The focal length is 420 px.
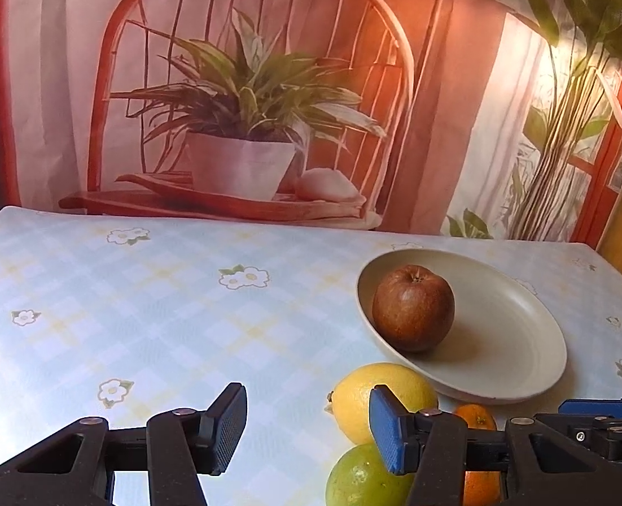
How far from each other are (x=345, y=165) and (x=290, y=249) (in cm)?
18.7

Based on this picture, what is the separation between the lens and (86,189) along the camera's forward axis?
0.527 metres

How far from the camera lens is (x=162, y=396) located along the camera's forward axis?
0.811 feet

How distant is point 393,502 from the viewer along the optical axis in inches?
6.74

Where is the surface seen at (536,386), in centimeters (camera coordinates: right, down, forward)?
(17.6, 10.0, 28.2)

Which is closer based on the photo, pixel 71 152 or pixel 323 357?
pixel 323 357

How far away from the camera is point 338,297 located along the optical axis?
14.60 inches

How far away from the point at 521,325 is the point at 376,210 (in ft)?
0.980

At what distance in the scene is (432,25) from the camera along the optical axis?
476 mm

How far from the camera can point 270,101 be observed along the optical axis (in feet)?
1.651

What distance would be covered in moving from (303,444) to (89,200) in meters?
0.471

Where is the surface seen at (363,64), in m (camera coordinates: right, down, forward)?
(0.066, -0.240, 0.495)

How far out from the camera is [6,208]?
43.1 cm

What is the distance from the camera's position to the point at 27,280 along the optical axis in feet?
1.043

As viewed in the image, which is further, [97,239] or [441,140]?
[441,140]

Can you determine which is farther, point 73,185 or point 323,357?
point 73,185

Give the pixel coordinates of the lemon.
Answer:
(359, 397)

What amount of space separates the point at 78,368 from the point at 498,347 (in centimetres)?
33.6

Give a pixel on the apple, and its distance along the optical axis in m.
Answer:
(413, 307), 0.292 m
